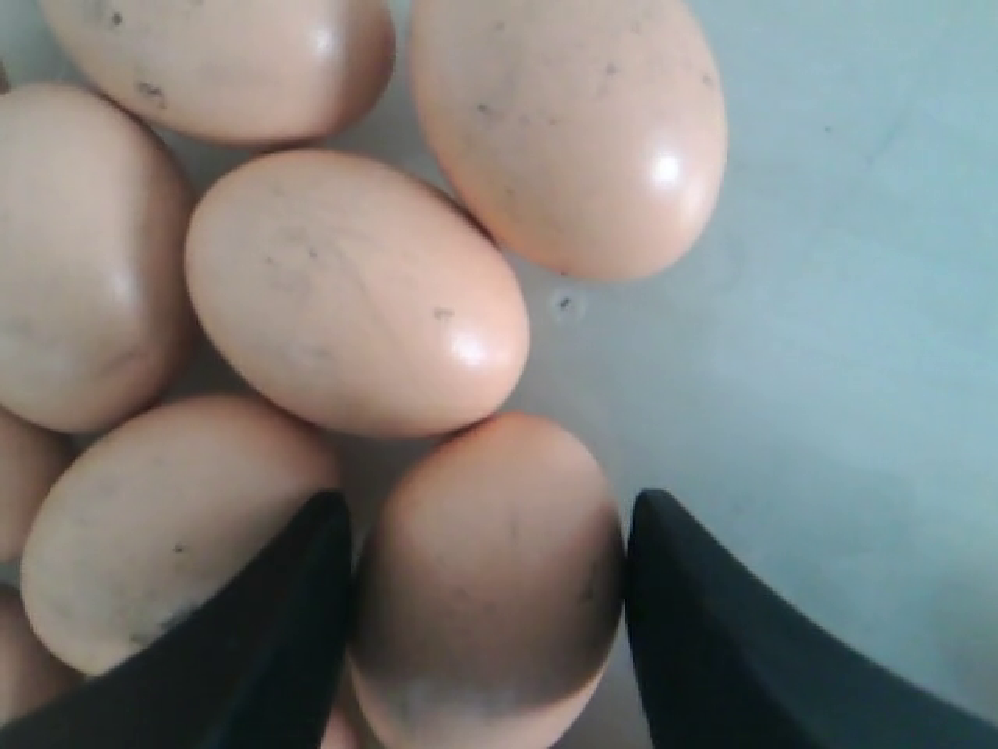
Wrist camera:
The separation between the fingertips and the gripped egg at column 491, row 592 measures 2.2 centimetres.
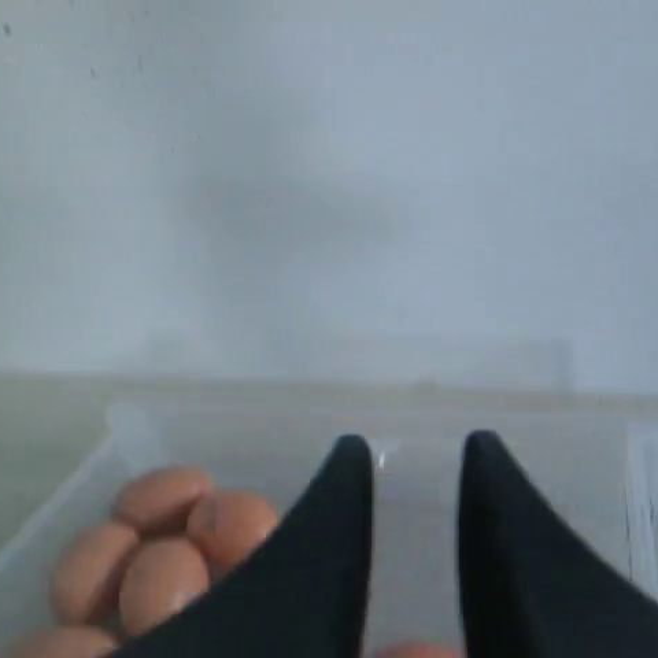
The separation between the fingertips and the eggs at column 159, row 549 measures 28.2 centimetres.
